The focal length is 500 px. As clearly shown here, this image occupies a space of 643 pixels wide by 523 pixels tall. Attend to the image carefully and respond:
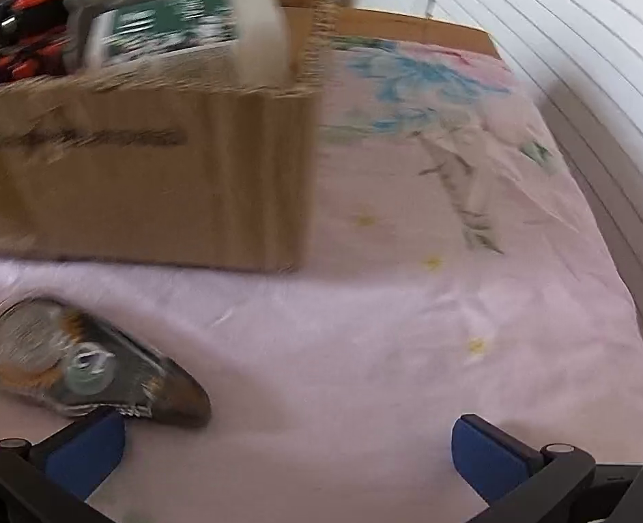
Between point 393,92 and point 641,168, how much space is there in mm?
212

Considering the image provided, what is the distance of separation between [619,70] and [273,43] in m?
0.306

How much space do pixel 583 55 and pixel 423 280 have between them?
331 mm

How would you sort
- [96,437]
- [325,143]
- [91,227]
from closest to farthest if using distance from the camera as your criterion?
[96,437] → [91,227] → [325,143]

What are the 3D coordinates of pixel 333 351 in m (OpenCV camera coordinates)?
(0.004, 0.030, 0.168)

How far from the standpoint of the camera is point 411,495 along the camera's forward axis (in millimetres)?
137

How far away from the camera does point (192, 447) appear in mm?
142

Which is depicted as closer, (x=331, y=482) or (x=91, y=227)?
(x=331, y=482)

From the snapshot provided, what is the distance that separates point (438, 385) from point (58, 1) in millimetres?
291

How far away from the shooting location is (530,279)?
19.3 centimetres

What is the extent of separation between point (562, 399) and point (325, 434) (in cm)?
8.3

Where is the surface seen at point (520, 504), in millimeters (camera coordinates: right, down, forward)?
(31, 37, 68)

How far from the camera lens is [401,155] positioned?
0.242m

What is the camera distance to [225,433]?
146 millimetres

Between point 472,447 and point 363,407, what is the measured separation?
0.148 feet

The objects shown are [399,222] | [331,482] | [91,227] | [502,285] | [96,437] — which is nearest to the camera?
[96,437]

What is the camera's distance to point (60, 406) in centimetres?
13.9

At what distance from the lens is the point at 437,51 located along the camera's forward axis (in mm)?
328

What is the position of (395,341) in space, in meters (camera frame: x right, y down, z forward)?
(0.026, 0.027, 0.172)

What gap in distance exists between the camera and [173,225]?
16.4 centimetres

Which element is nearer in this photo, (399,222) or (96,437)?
(96,437)

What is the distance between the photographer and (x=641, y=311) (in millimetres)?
340

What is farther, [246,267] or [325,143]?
[325,143]
